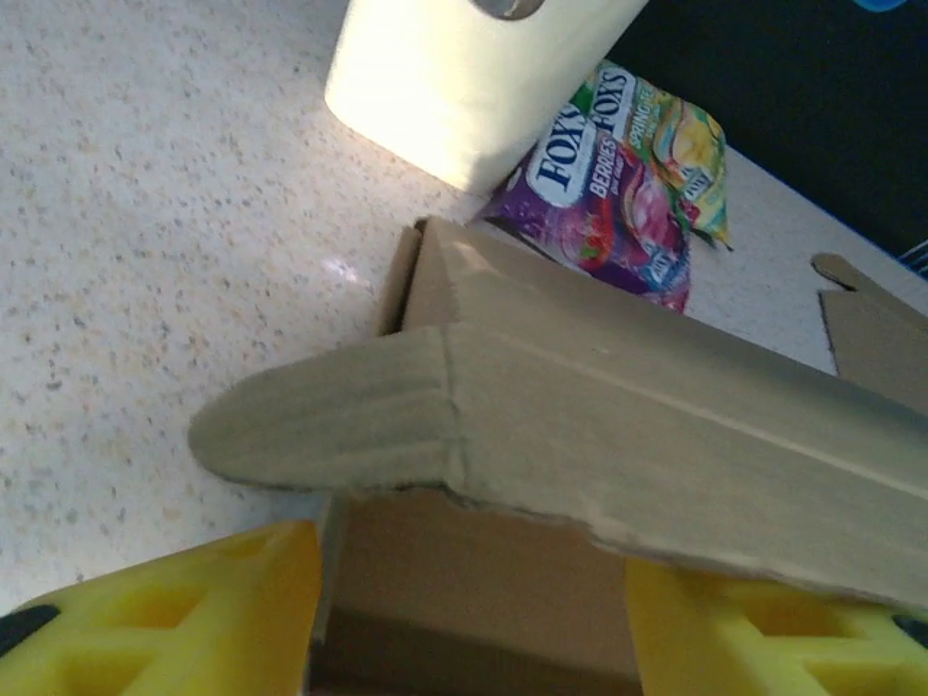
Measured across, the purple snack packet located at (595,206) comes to 13 cm.
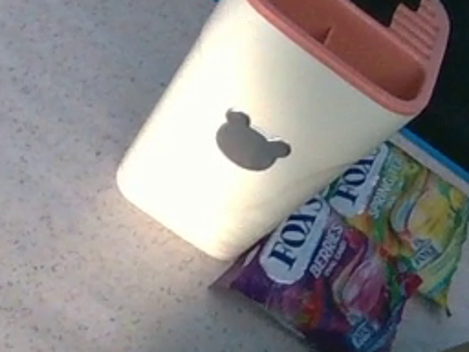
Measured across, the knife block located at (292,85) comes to 12 cm.
